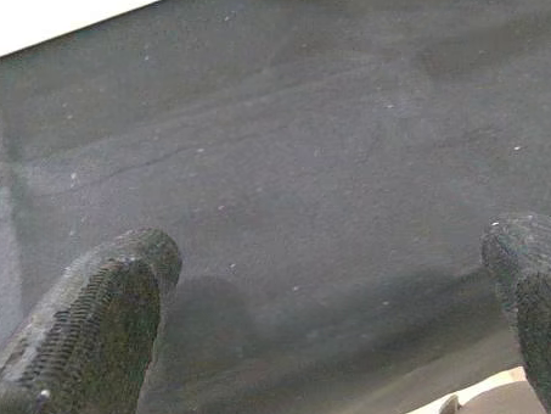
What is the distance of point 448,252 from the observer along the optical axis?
0.461 ft

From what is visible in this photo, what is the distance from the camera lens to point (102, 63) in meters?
0.182

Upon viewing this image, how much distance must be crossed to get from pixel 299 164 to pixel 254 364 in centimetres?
6.3

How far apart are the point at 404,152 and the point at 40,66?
13.4 cm

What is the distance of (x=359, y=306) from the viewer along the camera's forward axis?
0.443 ft

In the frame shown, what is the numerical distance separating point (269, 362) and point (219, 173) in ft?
0.195

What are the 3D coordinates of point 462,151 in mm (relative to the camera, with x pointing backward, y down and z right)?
(-160, -18, 62)

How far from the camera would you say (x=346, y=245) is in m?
0.143

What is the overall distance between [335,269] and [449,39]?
11.1 centimetres

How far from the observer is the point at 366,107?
17.1cm

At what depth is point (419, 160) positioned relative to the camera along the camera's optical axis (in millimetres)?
158

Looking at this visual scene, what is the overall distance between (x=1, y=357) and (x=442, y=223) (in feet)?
0.386

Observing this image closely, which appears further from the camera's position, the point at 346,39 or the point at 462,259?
the point at 346,39

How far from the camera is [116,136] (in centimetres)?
16.6

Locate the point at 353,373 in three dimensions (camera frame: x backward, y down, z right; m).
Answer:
(-0.134, 0.045, 0.021)

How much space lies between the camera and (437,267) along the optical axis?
0.139m

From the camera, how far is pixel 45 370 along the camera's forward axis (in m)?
0.064

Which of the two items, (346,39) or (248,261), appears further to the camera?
(346,39)

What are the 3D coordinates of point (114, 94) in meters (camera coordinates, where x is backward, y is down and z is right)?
(-0.175, -0.040, -0.056)
